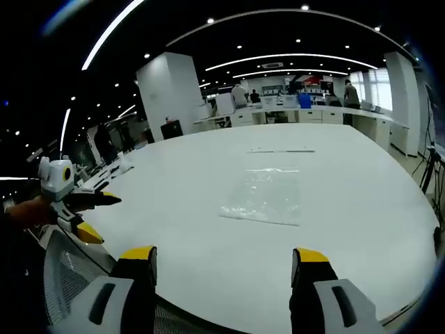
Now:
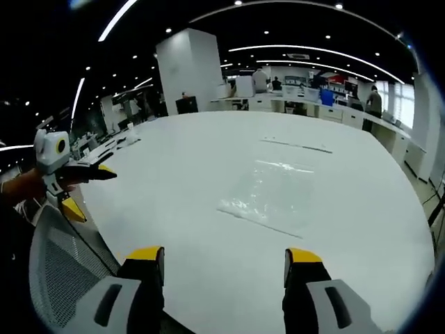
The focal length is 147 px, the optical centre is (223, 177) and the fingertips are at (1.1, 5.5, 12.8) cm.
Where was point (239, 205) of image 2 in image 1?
[238, 209]
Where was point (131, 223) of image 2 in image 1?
[142, 239]
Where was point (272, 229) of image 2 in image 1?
[271, 223]
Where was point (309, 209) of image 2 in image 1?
[301, 202]
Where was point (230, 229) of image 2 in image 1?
[234, 229]
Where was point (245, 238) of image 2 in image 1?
[248, 234]
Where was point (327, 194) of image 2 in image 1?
[316, 186]
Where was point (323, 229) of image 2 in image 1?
[317, 215]
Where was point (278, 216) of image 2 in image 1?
[274, 212]
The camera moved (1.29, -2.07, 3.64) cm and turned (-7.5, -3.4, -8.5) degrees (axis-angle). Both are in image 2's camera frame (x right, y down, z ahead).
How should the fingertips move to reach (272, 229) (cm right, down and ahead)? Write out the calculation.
In image 1: (271, 223)
Lens distortion: small
With the camera's turn undone = (271, 223) rotated by (7.5, 3.4, 8.5) degrees = (273, 210)
Disparity in y = 210 − 229 = -19 px
Pixels from centre = 210 − 177 = 33 px
Depth = (focal length × move down − pixels from centre × move ahead) ÷ disparity = (147 × (-2.07) − 33 × 3.64) ÷ (-19) = (-304.29 − 120.12) ÷ (-19) = -424.41 ÷ (-19) = 22.3 cm
Right of the camera ≈ 8.1 cm
Down from the camera ≈ 8.5 cm
Offset = (right, down, depth) − fingertips = (8.1, 8.5, 22.3) − (1.1, 5.5, 12.8) = (7.0, 3.0, 9.5) cm
Would closing now pinch that exact spot? no
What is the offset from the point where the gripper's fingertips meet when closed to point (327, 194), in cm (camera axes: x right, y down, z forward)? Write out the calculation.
In image 1: (316, 186)
Lens distortion: too large to triangulate
Depth ≈ 27.1 cm
Right of the camera ≈ 23.7 cm
Down from the camera ≈ 3.8 cm
Offset = (right, down, depth) − fingertips = (23.7, 3.8, 27.1) − (1.1, 5.5, 12.8) = (22.6, -1.7, 14.3) cm
Would closing now pinch that exact spot? no
